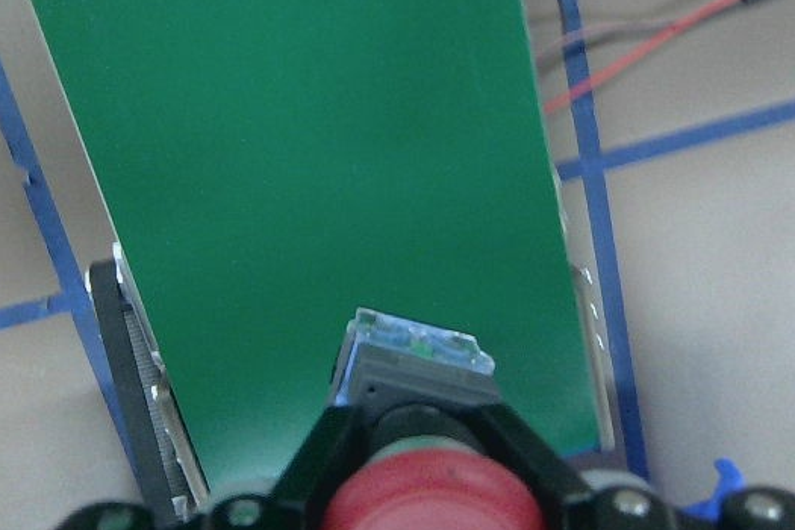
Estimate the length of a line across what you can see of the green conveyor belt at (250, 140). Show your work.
Actual size ≈ 14.7 cm
Opposite edges: (96, 169), (535, 89)
Size in pixels = sqrt((535 - 96)^2 + (169 - 89)^2) = 446 px
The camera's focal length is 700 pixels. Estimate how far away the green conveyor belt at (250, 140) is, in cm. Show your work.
Depth = focal length * actual size / size in pixels = 700 * 14.7 / 446 = 23.1 cm
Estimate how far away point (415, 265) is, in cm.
24.9
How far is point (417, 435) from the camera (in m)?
0.143
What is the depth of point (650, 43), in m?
0.306
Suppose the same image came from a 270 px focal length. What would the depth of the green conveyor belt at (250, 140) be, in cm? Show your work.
Depth = focal length * actual size / size in pixels = 270 * 14.7 / 446 = 8.9 cm
